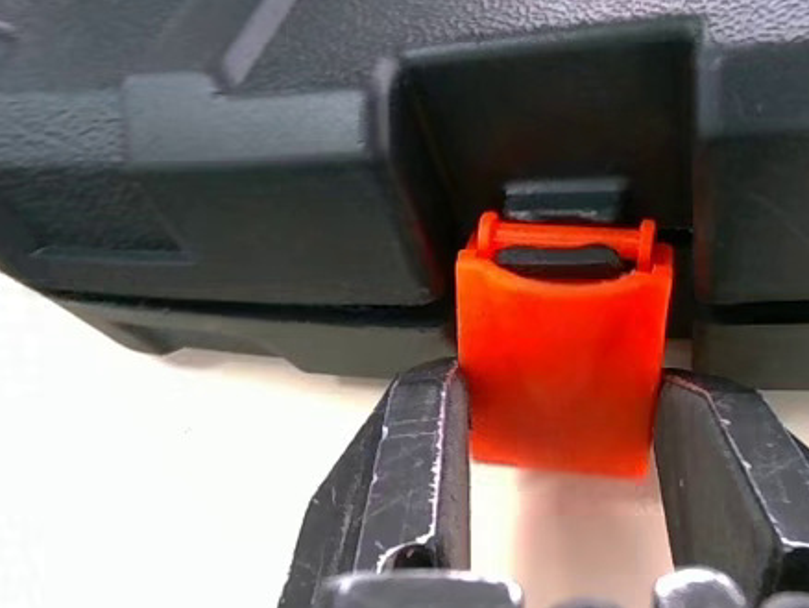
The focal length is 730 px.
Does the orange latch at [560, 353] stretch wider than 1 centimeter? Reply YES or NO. YES
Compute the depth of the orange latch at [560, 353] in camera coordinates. around 9.5 centimeters
